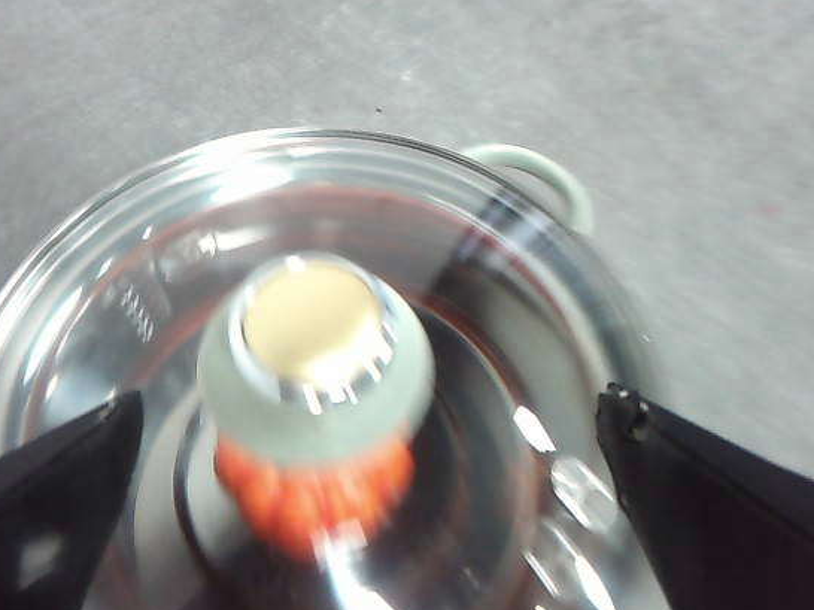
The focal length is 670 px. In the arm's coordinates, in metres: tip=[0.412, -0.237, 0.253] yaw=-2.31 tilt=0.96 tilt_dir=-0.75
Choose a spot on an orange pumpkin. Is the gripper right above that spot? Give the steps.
Orange pumpkin: at (310, 494)
Spot straight below the gripper: (369, 590)
Error right in the image ≈ -0.022 m
Error up in the image ≈ 0.022 m
Image right, in the arm's axes = (cos(yaw), sin(yaw)) = (cos(-2.31), sin(-2.31)) = (-0.674, -0.739)
Image up, in the arm's axes = (-sin(yaw), cos(yaw)) = (0.739, -0.674)
Move = error right × image right + error up × image up = -0.022 × (-0.674, -0.739) + 0.022 × (0.739, -0.674) = (0.031, 0.001) m
New position = tip + move = (0.412, -0.237) + (0.031, 0.001) = (0.443, -0.236) m
Distance to move = √(0.031² + 0.001²) = 0.031 m
Lined up (within 0.02 m)? 0.031 ≥ 0.02, so no
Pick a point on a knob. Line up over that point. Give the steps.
Knob: at (313, 339)
Spot straight below the gripper: (369, 590)
Error right in the image ≈ -0.015 m
Error up in the image ≈ 0.038 m
Image right, in the arm's axes = (cos(yaw), sin(yaw)) = (cos(-2.31), sin(-2.31)) = (-0.674, -0.739)
Image up, in the arm's axes = (-sin(yaw), cos(yaw)) = (0.739, -0.674)
Move = error right × image right + error up × image up = -0.015 × (-0.674, -0.739) + 0.038 × (0.739, -0.674) = (0.038, -0.015) m
New position = tip + move = (0.412, -0.237) + (0.038, -0.015) = (0.450, -0.252) m
Distance to move = √(0.038² + (-0.015)²) = 0.041 m
Already lined up (within 0.02 m)? 0.041 ≥ 0.02, so no
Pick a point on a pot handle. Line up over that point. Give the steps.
Pot handle: at (540, 175)
Spot straight below the gripper: (369, 590)
Error right in the image ≈ 0.077 m
Error up in the image ≈ 0.156 m
Image right, in the arm's axes = (cos(yaw), sin(yaw)) = (cos(-2.31), sin(-2.31)) = (-0.674, -0.739)
Image up, in the arm's axes = (-sin(yaw), cos(yaw)) = (0.739, -0.674)
Move = error right × image right + error up × image up = 0.077 × (-0.674, -0.739) + 0.156 × (0.739, -0.674) = (0.063, -0.162) m
New position = tip + move = (0.412, -0.237) + (0.063, -0.162) = (0.475, -0.399) m
Distance to move = √(0.063² + (-0.162)²) = 0.174 m
Already lined up (within 0.02 m)? 0.174 ≥ 0.02, so no
